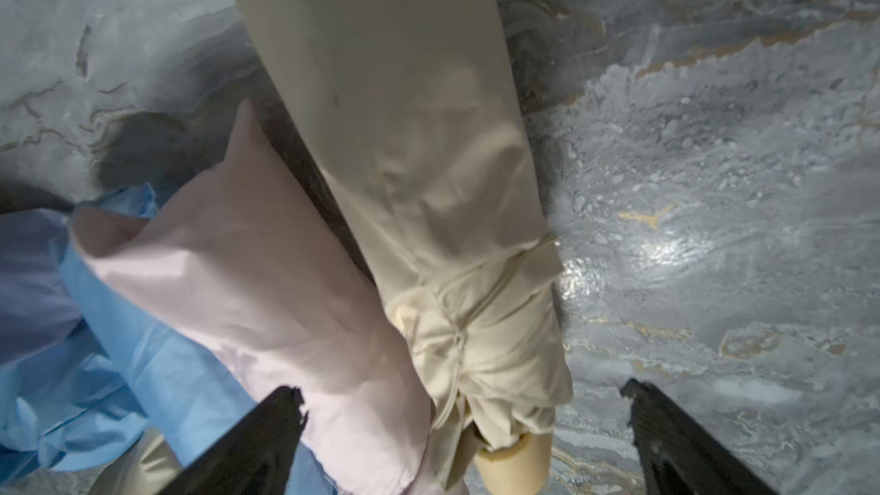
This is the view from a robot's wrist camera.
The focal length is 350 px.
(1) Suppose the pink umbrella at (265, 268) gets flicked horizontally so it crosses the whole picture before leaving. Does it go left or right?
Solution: right
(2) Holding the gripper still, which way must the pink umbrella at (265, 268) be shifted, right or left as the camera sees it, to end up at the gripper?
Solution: right
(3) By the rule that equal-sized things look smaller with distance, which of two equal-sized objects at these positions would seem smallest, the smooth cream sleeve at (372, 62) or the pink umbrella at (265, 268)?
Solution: the pink umbrella
